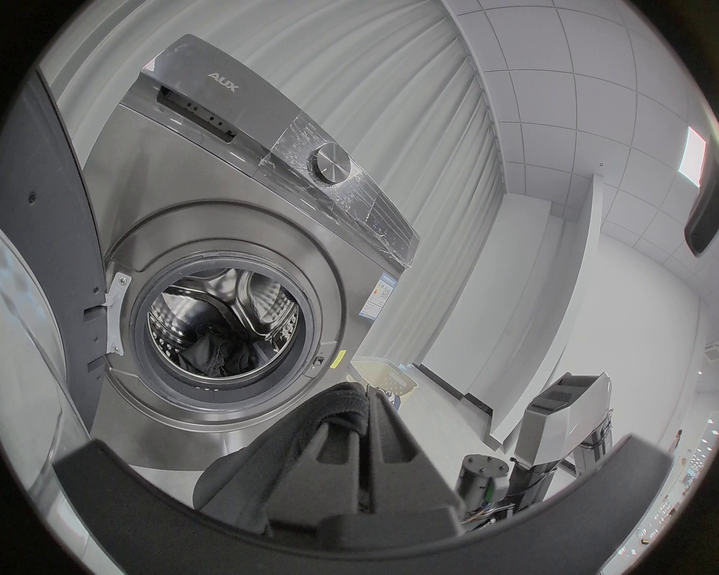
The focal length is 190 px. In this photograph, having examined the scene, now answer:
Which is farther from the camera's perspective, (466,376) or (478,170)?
(466,376)

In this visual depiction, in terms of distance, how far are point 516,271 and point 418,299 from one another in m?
1.57

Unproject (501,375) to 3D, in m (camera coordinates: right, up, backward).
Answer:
(1.725, -1.078, -1.892)

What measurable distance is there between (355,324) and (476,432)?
1.85 metres

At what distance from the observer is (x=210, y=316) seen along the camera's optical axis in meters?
0.48

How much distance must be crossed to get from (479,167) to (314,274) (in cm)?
209.7

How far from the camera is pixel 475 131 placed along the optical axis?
4.231ft

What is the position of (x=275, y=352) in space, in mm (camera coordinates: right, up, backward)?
(-274, -213, -584)

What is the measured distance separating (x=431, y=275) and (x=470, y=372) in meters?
1.40

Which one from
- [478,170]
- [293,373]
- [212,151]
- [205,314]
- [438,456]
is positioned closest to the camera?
[212,151]

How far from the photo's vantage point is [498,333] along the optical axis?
79.29 inches

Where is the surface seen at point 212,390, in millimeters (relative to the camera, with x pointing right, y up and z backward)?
(-313, -221, -321)

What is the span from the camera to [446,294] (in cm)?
208.3

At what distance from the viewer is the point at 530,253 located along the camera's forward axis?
2004 millimetres

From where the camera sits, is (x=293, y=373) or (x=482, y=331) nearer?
(x=293, y=373)

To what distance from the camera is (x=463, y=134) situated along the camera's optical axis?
1.21 m

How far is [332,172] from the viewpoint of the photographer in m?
0.25

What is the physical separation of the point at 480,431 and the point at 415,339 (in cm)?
114.4

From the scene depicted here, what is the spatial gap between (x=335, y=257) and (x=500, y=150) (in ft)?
8.85

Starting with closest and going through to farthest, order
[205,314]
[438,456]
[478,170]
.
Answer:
[205,314] → [438,456] → [478,170]

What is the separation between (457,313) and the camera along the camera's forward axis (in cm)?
231.8

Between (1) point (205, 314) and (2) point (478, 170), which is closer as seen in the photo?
(1) point (205, 314)

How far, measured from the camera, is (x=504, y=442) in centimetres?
114.5
